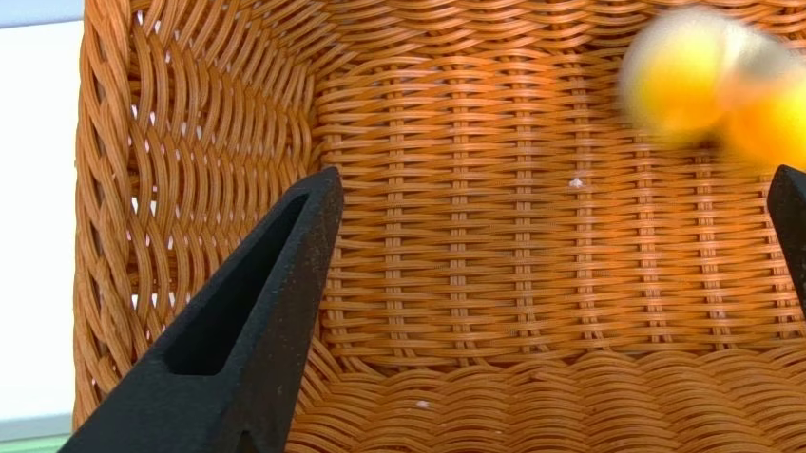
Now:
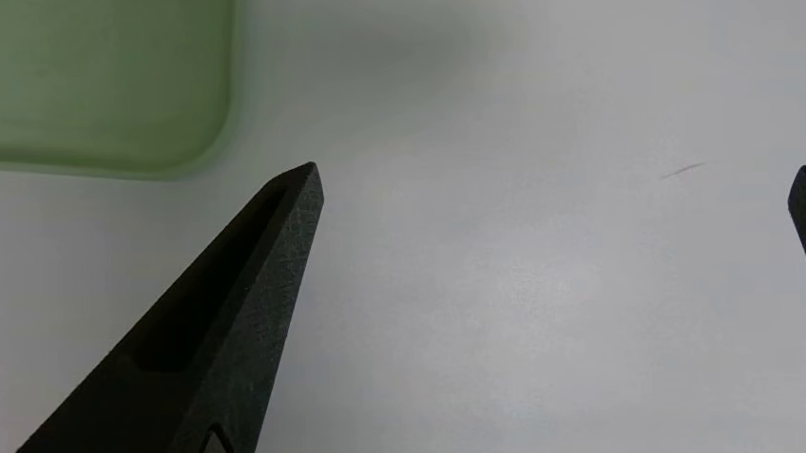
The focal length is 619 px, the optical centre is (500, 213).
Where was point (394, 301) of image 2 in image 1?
out of view
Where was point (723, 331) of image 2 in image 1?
out of view
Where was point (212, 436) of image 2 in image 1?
on the gripper
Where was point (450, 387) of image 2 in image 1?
out of view
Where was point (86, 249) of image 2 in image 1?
out of view
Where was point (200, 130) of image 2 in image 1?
out of view
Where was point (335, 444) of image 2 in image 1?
out of view
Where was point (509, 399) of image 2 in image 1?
out of view
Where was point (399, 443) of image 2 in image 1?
out of view
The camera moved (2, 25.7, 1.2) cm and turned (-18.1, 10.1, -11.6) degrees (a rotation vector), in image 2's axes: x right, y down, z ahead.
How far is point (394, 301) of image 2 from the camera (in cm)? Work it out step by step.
Same point in image 1: out of view, so can't triangulate
Depth by eye: about 27.8 cm
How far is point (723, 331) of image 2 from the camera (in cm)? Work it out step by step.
Same point in image 1: out of view, so can't triangulate
Depth by eye: about 30.7 cm
